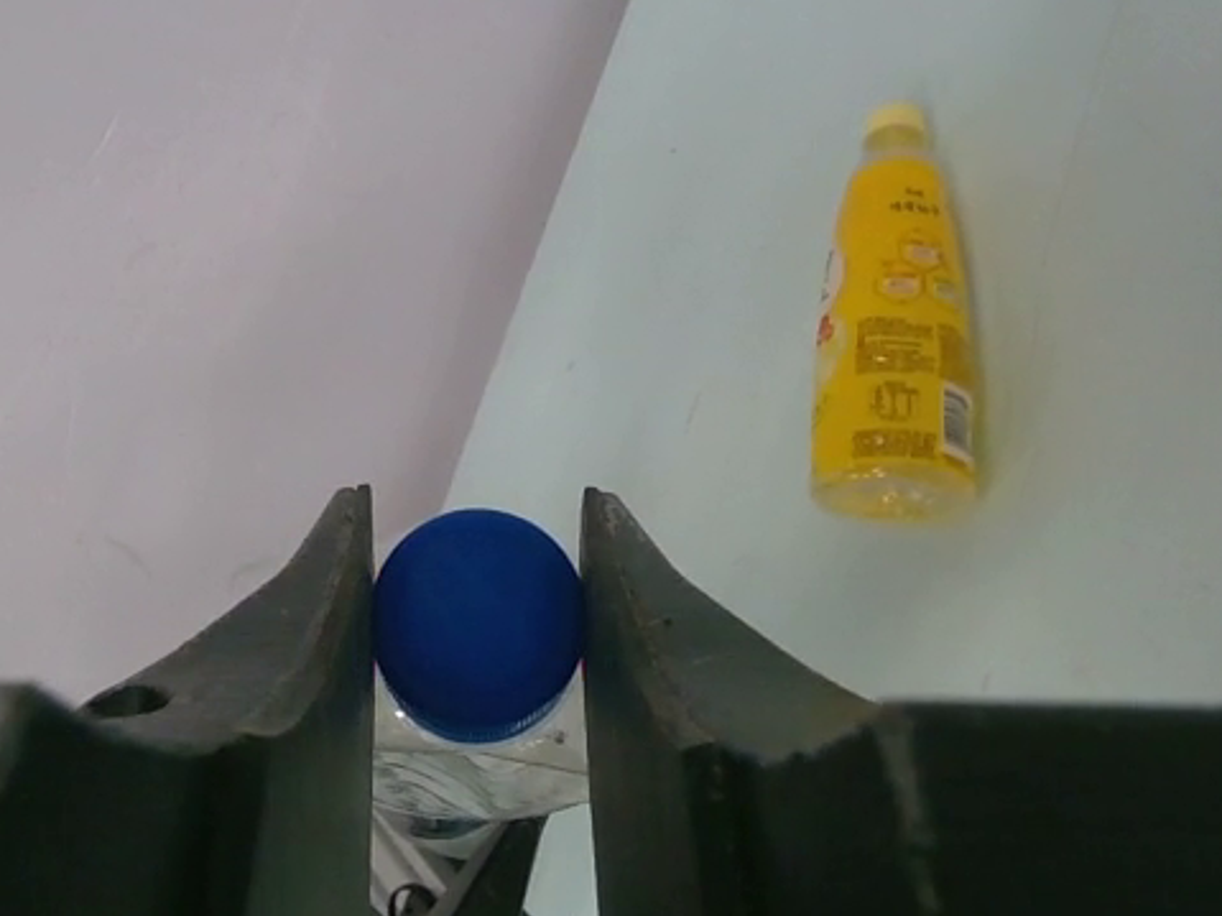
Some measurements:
Input: From the camera's view, is it untrue that the yellow bottle located at (896,381) is not to the left of the blue cap located at (475,611)?
Output: no
Input: If I poke the yellow bottle located at (896,381) on its left side, will it slide toward the centre of the photo?
Output: no
